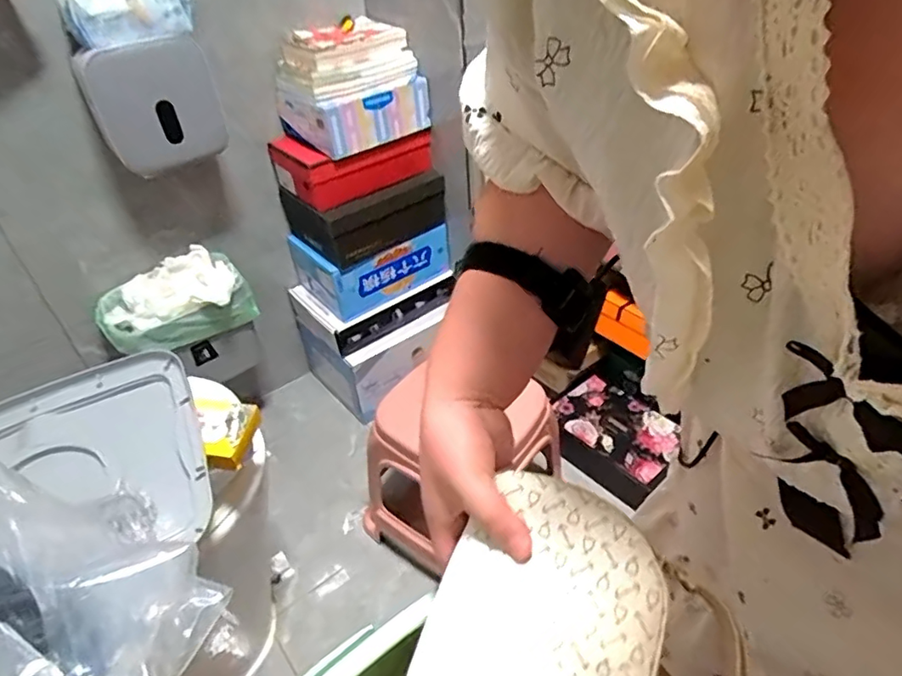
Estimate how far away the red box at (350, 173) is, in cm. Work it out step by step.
Edges: (275, 173), (432, 167)
True size ≈ 34.3 cm
Size in pixels = √((432 - 275)² + (173 - 167)²) = 157 px
Focal length ≈ 560 px
Distance = focal length × true size / size in pixels = 560 × 34.3 / 157 = 122.3 cm
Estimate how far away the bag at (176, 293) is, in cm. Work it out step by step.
Edges: (101, 331), (242, 275)
True size ≈ 29.8 cm
Size in pixels = √((242 - 101)² + (331 - 275)²) = 152 px
Distance = focal length × true size / size in pixels = 560 × 29.8 / 152 = 109.8 cm
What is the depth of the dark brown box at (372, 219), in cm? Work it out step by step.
Edges: (289, 228), (445, 211)
True size ≈ 36.0 cm
Size in pixels = √((445 - 289)² + (228 - 211)²) = 157 px
Distance = focal length × true size / size in pixels = 560 × 36.0 / 157 = 128.4 cm
